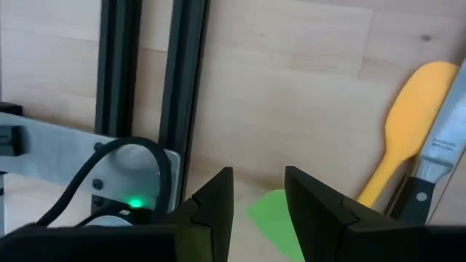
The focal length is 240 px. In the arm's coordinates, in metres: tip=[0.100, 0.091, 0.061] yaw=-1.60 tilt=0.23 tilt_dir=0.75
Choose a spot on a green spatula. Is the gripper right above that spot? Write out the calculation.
Green spatula: at (275, 217)
Going straight down, the gripper lands at: (263, 141)
Offset right in the picture ≈ 0.010 m
Offset up in the picture ≈ -0.053 m
Picture right, in the arm's axes = (cos(yaw), sin(yaw)) = (cos(-1.60), sin(-1.60)) = (-0.029, -1.000)
Picture up, in the arm's axes = (-sin(yaw), cos(yaw)) = (1.000, -0.029)
Move = offset right · picture right + offset up · picture up = 0.010 · (-0.029, -1.000) + (-0.053) · (1.000, -0.029) = (-0.053, -0.008) m
Target = tip + move = (0.100, 0.091) + (-0.053, -0.008) = (0.047, 0.083) m
Length of the move = √((-0.053)² + (-0.008)²) = 0.054 m
Lined up (within 0.02 m)? 0.054 ≥ 0.02, so no
